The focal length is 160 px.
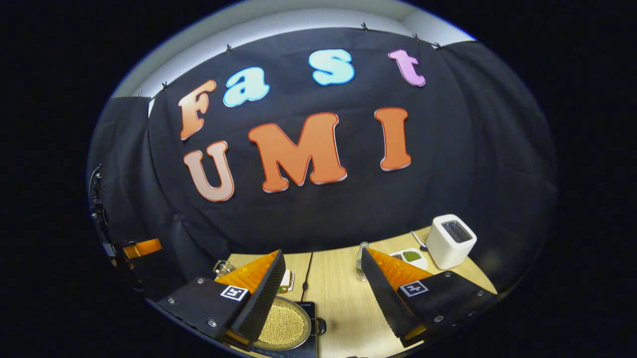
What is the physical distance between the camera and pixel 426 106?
17.44 inches

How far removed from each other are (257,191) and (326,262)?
430 mm

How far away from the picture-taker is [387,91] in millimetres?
435

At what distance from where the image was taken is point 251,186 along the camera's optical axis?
61.0cm

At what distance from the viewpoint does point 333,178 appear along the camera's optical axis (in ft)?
1.903

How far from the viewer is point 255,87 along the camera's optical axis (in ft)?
1.554

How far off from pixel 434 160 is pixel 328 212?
50.9 cm

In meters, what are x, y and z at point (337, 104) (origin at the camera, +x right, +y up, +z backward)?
(0.062, 0.303, -0.482)

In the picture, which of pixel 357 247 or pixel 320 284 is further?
pixel 357 247

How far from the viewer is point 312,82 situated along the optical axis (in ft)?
1.502

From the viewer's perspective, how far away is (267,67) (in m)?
0.440

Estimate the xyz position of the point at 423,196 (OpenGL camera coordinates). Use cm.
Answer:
(45.5, -6.8, -58.6)

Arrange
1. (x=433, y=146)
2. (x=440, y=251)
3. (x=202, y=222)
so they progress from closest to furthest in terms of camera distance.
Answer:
(x=440, y=251) → (x=433, y=146) → (x=202, y=222)

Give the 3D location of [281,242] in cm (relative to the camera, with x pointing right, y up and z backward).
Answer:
(-18.0, -32.5, -70.2)

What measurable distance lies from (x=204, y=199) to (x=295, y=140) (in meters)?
0.567

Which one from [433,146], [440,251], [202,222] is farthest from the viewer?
[202,222]

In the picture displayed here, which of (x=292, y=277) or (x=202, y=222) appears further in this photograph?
(x=202, y=222)

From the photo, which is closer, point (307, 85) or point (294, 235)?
point (307, 85)

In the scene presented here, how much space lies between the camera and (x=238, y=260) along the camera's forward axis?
2.043ft

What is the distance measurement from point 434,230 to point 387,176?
30.1 centimetres

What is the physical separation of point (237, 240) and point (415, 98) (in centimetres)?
111.7

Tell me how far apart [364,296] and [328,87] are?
808 mm

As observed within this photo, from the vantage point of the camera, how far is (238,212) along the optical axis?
25.92 inches
